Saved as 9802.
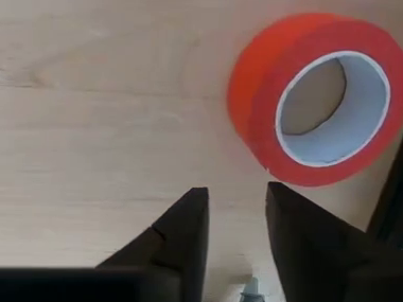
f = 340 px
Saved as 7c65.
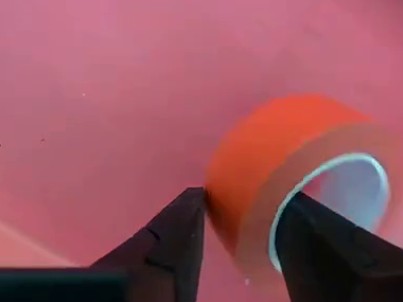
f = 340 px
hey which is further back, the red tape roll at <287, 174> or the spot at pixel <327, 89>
spot at pixel <327, 89>
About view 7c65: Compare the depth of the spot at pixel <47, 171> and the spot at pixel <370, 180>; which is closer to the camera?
spot at pixel <370, 180>
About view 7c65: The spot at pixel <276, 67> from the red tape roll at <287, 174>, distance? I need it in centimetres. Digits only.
6.2
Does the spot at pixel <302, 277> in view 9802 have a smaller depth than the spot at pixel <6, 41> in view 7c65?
yes
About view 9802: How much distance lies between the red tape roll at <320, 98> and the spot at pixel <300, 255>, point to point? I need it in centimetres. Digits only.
8.9
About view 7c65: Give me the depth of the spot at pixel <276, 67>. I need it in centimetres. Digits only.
13.7
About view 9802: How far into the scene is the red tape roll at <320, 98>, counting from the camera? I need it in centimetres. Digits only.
14.8
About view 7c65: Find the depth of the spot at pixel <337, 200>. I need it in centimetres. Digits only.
11.1
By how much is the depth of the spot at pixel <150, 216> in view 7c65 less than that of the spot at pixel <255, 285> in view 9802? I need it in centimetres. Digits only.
4.2
